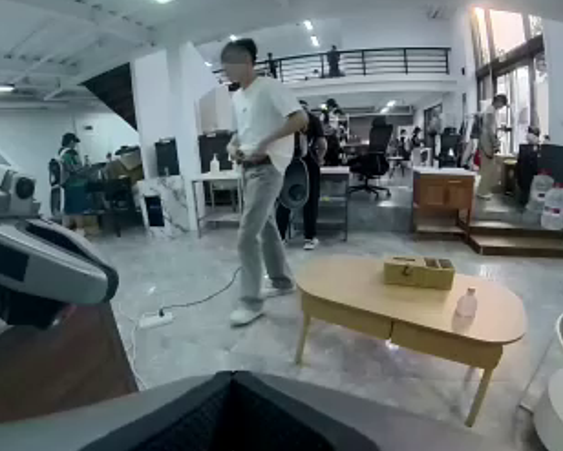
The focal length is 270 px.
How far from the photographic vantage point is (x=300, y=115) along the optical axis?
1646 millimetres

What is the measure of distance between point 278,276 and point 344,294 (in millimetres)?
1022

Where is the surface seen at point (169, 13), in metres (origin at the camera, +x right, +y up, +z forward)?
(-1.374, 2.863, 3.002)

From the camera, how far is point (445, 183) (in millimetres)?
2912

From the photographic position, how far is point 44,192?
14.767ft

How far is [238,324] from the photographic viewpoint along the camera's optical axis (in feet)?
5.78

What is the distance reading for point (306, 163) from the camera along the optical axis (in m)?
2.78

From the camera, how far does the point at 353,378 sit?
4.298ft

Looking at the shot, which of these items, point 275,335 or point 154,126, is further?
point 154,126

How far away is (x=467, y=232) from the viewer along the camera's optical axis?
9.917 ft

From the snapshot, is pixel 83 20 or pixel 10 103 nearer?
pixel 83 20

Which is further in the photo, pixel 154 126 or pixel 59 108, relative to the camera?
pixel 59 108

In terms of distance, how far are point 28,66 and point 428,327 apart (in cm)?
570.0

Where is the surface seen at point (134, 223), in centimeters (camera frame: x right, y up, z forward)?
(-254.1, 5.7, 436.5)

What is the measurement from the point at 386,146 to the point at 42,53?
5417 mm

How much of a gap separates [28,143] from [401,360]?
680.2cm

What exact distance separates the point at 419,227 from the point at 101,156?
6750 millimetres

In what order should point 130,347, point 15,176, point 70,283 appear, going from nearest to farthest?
1. point 70,283
2. point 15,176
3. point 130,347

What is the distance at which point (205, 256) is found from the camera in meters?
2.96

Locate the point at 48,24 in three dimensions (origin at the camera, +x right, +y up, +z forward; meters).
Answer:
(-2.731, 2.592, 2.267)

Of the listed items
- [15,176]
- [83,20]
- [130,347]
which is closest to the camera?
[15,176]

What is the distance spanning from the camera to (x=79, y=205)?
393.0cm

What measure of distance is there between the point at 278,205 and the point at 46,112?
18.330 ft
